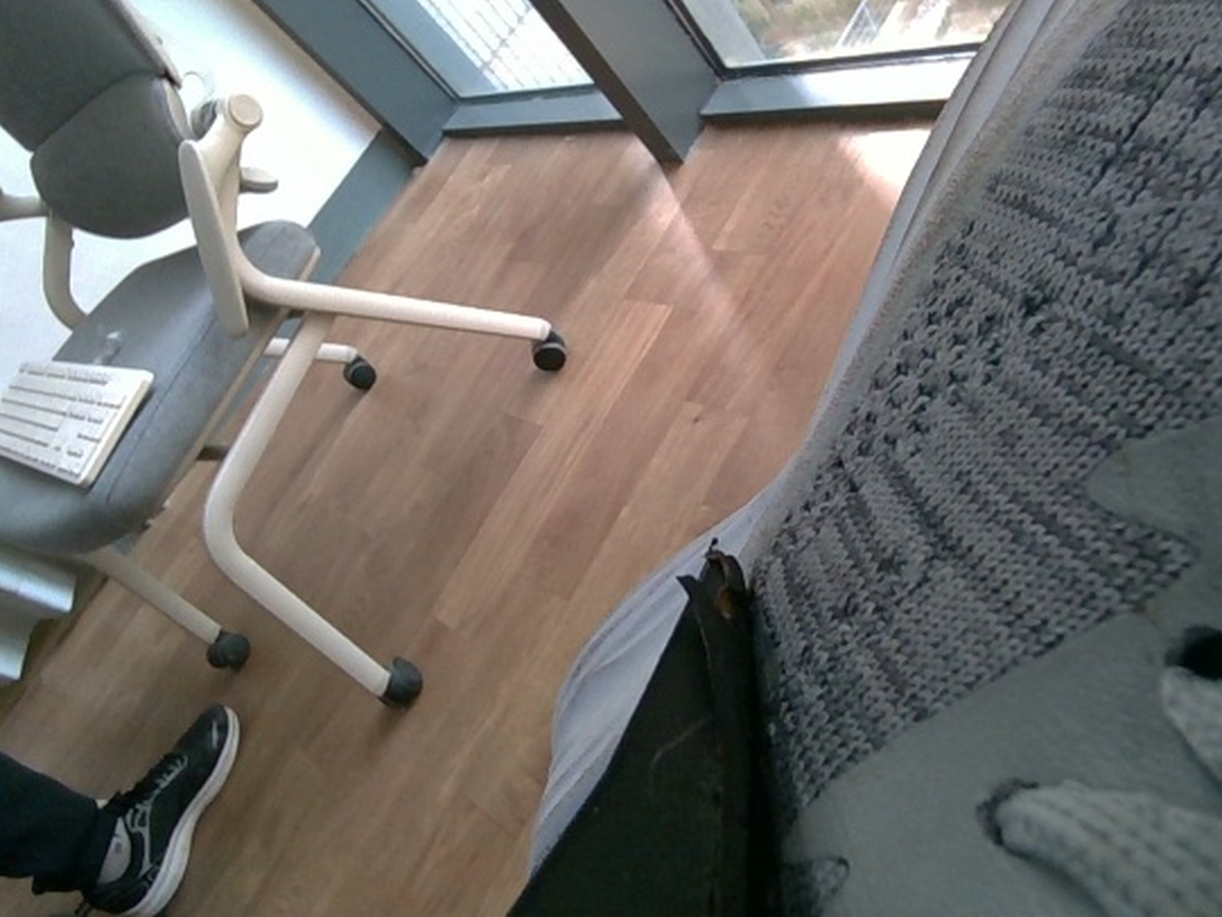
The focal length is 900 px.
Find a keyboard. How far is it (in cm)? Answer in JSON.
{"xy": [62, 414], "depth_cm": 96.4}
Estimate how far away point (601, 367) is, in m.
1.244
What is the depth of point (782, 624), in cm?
8.1
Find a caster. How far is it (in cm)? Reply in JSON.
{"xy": [547, 353], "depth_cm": 127.2}
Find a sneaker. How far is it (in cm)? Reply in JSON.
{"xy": [161, 809], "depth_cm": 111.4}
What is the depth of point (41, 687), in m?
1.583
